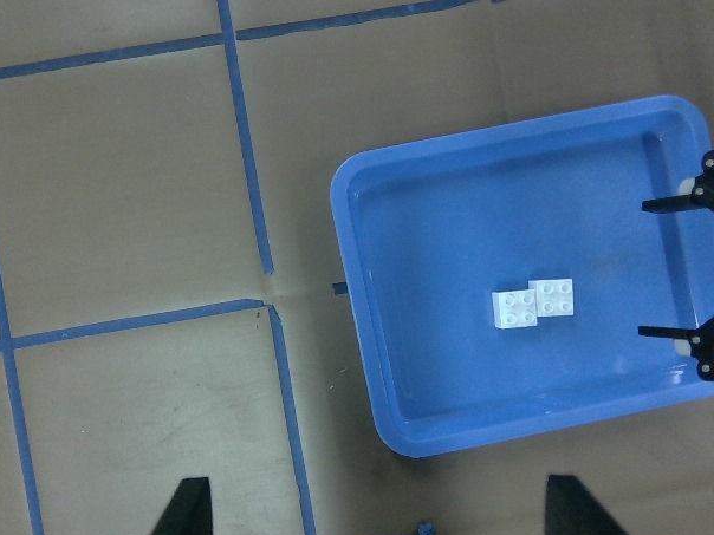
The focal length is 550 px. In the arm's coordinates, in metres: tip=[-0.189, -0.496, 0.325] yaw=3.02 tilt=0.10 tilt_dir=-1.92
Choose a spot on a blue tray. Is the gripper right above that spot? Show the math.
Blue tray: at (455, 219)
Going straight down, the gripper lands at: (344, 345)
Error right in the image ≈ 0.102 m
Error up in the image ≈ 0.114 m
Image right, in the arm's axes = (cos(yaw), sin(yaw)) = (cos(3.02), sin(3.02)) = (-0.993, 0.121)
Image up, in the arm's axes = (-sin(yaw), cos(yaw)) = (-0.121, -0.993)
Move = error right · image right + error up · image up = 0.102 · (-0.993, 0.121) + 0.114 · (-0.121, -0.993) = (-0.115, -0.101) m
New position = tip + move = (-0.189, -0.496) + (-0.115, -0.101) = (-0.304, -0.597) m
Length of the move = √((-0.115)² + (-0.101)²) = 0.153 m
Lined up (within 0.02 m)? 0.153 ≥ 0.02, so no
